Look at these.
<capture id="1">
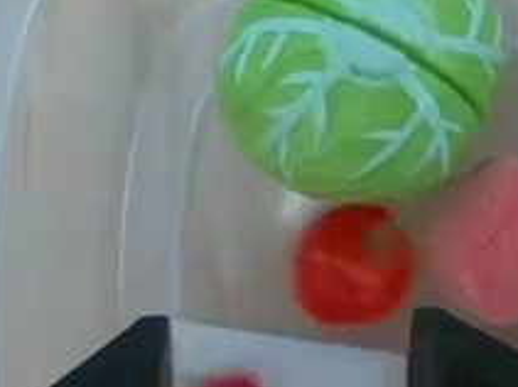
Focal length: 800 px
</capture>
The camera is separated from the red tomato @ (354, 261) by 6.1 inches.
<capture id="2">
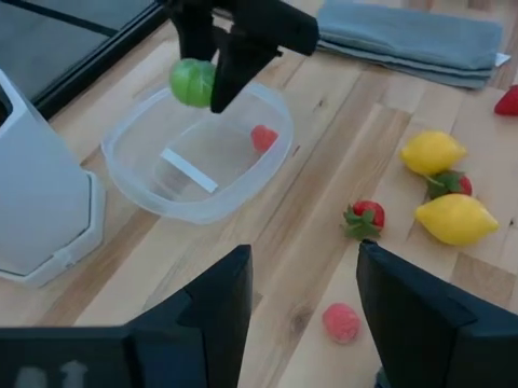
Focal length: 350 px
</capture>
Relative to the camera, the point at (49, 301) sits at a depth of 12.5 inches.
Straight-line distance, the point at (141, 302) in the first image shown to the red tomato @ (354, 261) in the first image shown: 2.2 inches.
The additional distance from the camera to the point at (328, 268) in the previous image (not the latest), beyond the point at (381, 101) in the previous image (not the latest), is 1.0 inches.
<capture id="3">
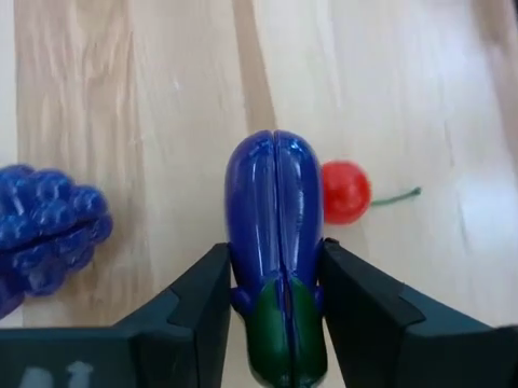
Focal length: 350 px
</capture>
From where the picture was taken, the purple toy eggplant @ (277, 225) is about 3.8 inches away.
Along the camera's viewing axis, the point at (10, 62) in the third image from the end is 6.0 inches out.
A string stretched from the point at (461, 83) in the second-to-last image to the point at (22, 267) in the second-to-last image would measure 19.3 inches.
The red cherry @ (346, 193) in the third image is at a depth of 5.0 inches.
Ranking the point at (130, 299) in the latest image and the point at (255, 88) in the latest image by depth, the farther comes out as the point at (255, 88) in the latest image.
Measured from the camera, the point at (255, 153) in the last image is 4.1 inches away.
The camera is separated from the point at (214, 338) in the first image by 7.1 inches.
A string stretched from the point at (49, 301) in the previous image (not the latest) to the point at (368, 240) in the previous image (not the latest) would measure 11.5 inches.
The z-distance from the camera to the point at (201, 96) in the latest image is 5.8 inches.
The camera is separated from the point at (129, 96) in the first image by 7.3 inches.
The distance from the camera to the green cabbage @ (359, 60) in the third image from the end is 5.1 inches.
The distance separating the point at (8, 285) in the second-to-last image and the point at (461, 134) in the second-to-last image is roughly 18.8 inches.
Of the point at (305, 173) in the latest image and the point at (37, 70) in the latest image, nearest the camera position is the point at (305, 173) in the latest image.
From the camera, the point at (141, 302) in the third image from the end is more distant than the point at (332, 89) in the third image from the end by 2.0 inches.
